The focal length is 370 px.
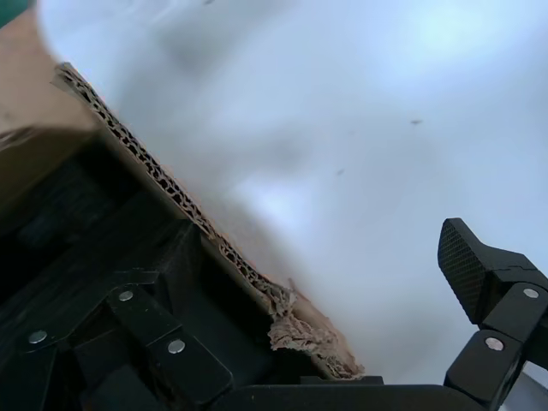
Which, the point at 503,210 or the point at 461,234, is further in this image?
the point at 503,210

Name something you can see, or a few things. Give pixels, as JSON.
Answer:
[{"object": "corrugated wall", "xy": [211, 241]}]

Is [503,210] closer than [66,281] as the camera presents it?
No

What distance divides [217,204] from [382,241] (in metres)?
0.168

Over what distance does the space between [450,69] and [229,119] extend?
0.674ft

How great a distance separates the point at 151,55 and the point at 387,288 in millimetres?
308

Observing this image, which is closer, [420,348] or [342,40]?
[342,40]

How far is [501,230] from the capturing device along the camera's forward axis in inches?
15.81

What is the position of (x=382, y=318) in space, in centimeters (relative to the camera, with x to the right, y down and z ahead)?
(11.8, 12.3, 39.8)

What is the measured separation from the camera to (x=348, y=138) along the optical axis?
326 mm

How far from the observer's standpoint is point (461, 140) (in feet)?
1.163

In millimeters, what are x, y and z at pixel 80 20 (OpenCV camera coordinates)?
(-129, -124, 255)

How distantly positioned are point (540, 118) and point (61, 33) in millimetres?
434

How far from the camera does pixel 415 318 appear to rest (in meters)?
0.410

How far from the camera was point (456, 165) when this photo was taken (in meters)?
0.362

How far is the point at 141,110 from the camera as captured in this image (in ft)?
0.927

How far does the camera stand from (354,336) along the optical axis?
0.395 meters

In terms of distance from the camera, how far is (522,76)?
0.351 metres
